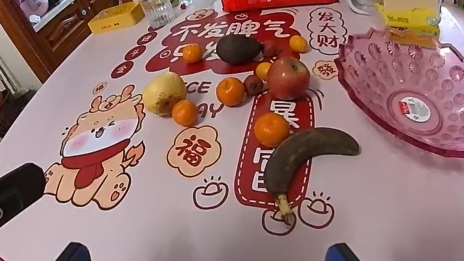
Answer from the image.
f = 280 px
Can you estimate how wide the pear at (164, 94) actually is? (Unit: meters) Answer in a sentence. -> To fit around the pear at (164, 94), the fingers should spread 0.072 meters.
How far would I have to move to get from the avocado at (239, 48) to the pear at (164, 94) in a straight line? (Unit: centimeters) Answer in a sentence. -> The distance of the avocado at (239, 48) from the pear at (164, 94) is about 16.1 centimeters.
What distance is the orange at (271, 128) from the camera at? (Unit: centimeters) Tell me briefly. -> The depth of the orange at (271, 128) is 34.6 centimeters.
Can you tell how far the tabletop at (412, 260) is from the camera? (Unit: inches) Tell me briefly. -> The depth of the tabletop at (412, 260) is 9.1 inches.
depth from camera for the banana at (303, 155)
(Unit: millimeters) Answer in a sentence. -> Seen from the camera, the banana at (303, 155) lies at a depth of 327 millimeters.
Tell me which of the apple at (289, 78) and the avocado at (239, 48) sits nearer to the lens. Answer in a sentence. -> The nearer to the camera, of the apple at (289, 78) and the avocado at (239, 48), is the apple.
